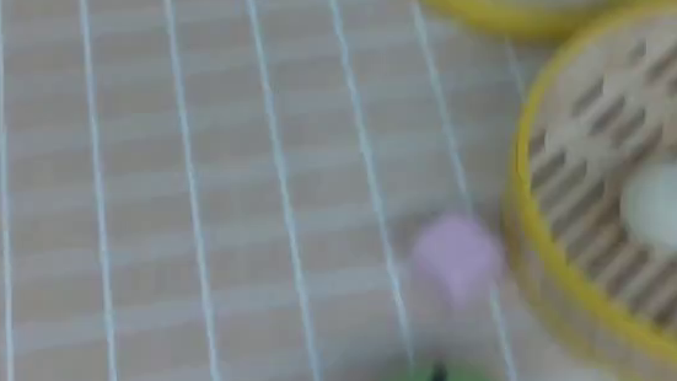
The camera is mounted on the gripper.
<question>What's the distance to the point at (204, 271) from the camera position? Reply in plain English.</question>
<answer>Around 572 millimeters.</answer>
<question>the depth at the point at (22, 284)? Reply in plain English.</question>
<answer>571 millimeters or so.</answer>
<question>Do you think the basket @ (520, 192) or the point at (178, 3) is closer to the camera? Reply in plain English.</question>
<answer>The basket @ (520, 192) is closer.</answer>
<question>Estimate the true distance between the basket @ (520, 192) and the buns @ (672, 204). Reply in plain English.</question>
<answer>Close to 75 millimeters.</answer>
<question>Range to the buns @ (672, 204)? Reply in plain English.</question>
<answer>524 millimeters, roughly.</answer>
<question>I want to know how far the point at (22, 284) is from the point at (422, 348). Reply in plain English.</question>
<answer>About 201 millimeters.</answer>
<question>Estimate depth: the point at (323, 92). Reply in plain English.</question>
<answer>619 millimeters from the camera.</answer>
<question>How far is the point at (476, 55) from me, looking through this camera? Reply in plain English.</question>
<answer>Around 627 millimeters.</answer>
